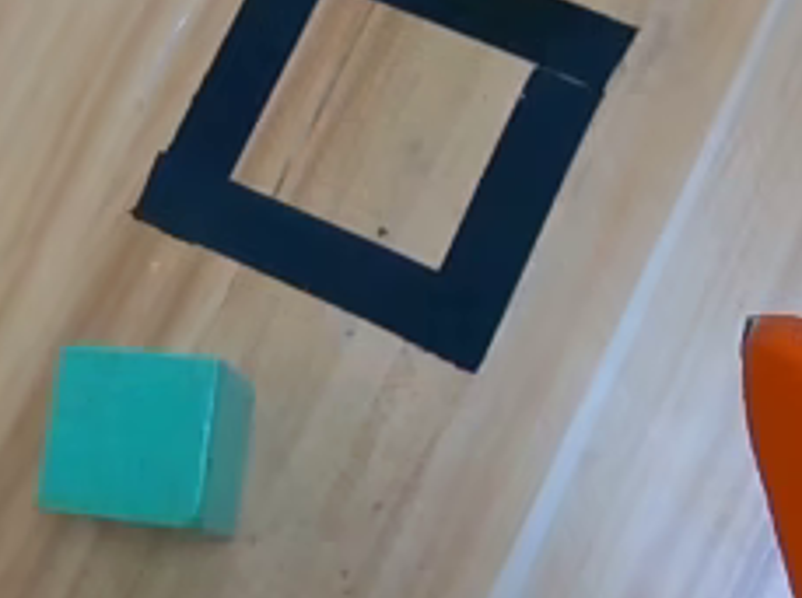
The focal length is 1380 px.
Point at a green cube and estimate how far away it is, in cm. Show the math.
Position in the image: (152, 428)
Edge pixels: (51, 426), (245, 450)
Size in the image = sqrt((245 - 51)^2 + (450 - 426)^2) = 195 px
Real size ≈ 4.8 cm
Depth = focal length * real size / size in the image = 1380 * 4.8 / 195 = 34.0 cm
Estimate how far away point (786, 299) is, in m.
0.338
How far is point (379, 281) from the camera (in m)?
0.359
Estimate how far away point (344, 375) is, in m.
0.356
